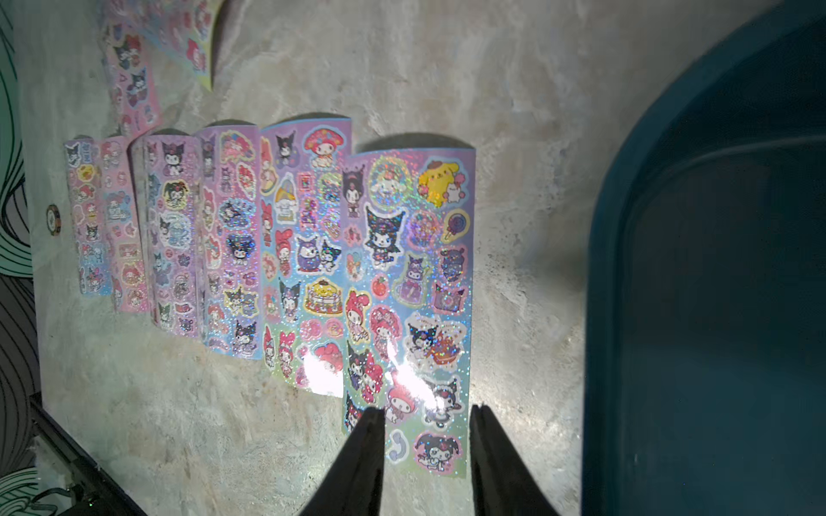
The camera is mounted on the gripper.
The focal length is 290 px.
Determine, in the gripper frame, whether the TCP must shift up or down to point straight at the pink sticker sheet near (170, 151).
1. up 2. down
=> 1
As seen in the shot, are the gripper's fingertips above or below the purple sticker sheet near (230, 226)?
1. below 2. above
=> 1
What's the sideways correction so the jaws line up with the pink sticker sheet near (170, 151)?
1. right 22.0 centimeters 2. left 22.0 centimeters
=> 2
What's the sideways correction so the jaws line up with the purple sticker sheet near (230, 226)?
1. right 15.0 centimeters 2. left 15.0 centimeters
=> 2
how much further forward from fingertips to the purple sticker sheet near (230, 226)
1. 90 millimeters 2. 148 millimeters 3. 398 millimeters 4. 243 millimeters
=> 2
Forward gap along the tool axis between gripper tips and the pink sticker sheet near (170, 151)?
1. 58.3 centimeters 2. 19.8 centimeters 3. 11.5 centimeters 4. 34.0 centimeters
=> 2
